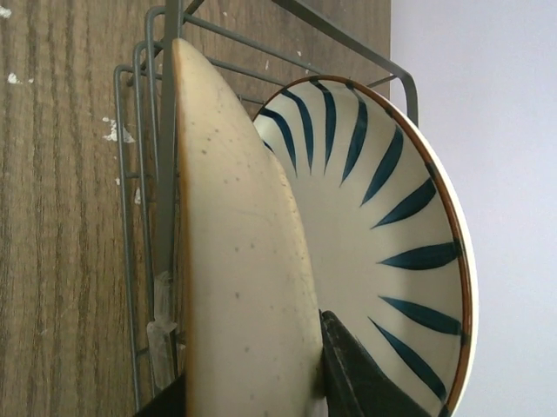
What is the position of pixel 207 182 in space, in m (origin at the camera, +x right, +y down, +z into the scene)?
(-0.013, -0.005, 0.063)

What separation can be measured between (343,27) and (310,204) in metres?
0.348

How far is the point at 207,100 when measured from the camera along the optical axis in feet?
0.246

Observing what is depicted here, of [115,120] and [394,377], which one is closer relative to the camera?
[394,377]

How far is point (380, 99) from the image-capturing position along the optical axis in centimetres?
13.9

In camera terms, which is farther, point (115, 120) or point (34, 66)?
point (115, 120)

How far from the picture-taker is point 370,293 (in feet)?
0.506

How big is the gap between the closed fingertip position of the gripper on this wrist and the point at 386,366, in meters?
0.075

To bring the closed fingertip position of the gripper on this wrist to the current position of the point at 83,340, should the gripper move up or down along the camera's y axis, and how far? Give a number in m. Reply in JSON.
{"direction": "down", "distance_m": 0.045}

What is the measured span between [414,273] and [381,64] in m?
0.188

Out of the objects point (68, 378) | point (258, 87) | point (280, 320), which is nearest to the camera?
point (280, 320)

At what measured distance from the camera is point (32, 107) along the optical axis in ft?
0.593

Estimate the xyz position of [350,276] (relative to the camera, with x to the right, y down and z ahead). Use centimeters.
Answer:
(3.6, 3.3, 16.5)

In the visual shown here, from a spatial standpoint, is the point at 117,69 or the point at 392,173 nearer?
the point at 392,173

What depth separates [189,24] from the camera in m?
0.256

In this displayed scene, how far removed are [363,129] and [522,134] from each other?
411 mm

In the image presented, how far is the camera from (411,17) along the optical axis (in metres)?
0.541

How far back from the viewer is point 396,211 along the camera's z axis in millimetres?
140

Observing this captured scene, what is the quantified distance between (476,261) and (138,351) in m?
0.449

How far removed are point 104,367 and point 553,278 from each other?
1.636 ft

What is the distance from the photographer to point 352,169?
6.40 inches

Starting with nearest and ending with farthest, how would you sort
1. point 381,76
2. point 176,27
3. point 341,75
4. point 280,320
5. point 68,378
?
point 280,320 < point 176,27 < point 68,378 < point 341,75 < point 381,76

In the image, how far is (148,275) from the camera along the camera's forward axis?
0.226 meters

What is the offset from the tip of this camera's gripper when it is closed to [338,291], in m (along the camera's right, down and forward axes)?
(0.030, 0.007, 0.075)

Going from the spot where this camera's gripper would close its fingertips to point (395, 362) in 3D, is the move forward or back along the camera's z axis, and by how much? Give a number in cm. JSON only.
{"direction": "forward", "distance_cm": 4.6}

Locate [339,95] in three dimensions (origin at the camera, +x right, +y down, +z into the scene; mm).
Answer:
(30, -54, 163)

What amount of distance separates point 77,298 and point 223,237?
0.592ft
